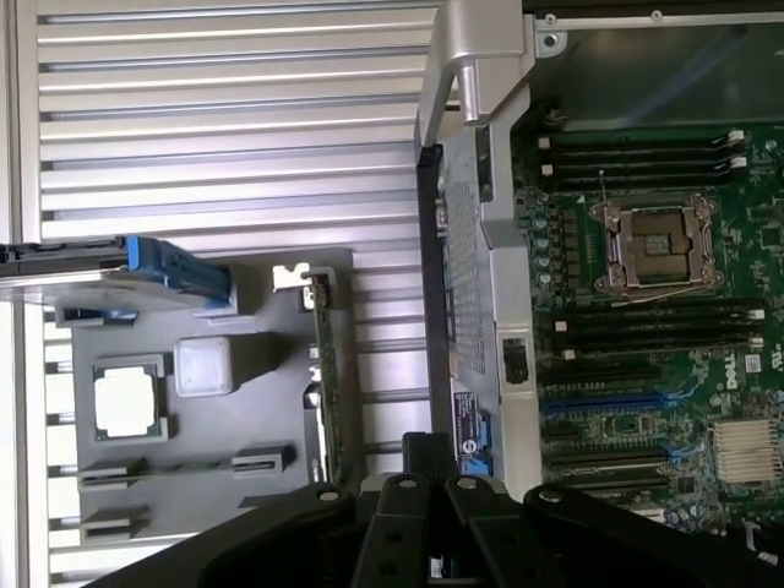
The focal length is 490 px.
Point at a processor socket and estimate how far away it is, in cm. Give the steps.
Pixel: (659, 245)
Edges: (606, 248), (710, 241)
Apparent size = sqrt((710 - 606)**2 + (248 - 241)**2) = 104 px
Actual size ~ 8.1 cm
Distance from the camera = focal length * actual size / apparent size = 490 * 8.1 / 104 = 38.2 cm
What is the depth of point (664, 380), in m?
0.36
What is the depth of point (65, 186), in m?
0.38
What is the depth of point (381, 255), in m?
0.38
